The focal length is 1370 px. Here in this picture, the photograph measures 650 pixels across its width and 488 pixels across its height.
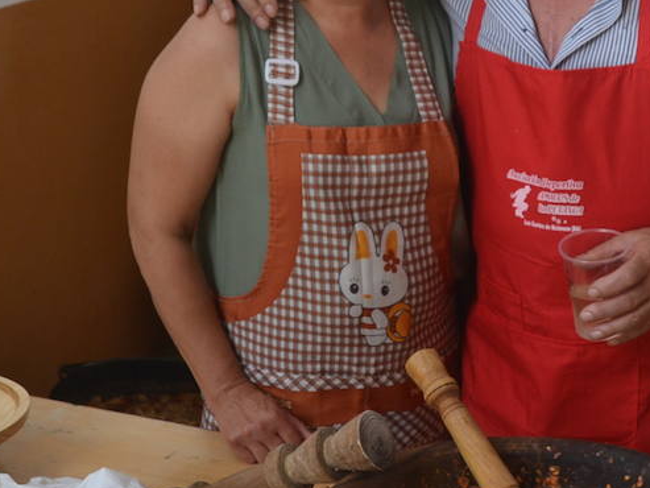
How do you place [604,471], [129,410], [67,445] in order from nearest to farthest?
[604,471], [67,445], [129,410]

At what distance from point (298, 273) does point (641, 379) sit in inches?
22.1

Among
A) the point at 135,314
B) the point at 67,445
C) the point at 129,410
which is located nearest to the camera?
the point at 67,445

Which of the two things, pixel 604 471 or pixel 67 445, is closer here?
pixel 604 471

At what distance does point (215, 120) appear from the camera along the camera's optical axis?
81.9 inches

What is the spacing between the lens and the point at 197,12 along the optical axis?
2177 millimetres

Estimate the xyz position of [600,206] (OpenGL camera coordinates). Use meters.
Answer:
(0.42, 0.06, -2.08)

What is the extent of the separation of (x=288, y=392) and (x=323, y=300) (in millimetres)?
160

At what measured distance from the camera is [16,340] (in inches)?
142

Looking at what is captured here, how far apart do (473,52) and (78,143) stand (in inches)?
72.9

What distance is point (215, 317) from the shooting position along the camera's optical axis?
2.17 m

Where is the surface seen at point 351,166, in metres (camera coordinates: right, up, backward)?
(0.04, 0.12, -2.06)

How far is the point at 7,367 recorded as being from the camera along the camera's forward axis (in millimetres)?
3561

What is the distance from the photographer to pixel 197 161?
6.85 ft

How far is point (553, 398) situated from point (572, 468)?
1.54 ft

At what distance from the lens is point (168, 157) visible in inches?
82.4

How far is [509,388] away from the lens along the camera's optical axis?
2.20 metres

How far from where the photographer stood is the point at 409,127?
210cm

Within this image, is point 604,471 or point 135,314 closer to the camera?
point 604,471

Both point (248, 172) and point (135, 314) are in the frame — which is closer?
point (248, 172)

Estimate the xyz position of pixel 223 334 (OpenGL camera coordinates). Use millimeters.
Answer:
(-159, -141, -2174)

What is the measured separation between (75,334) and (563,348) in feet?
6.83

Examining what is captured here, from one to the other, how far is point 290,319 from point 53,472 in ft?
1.40
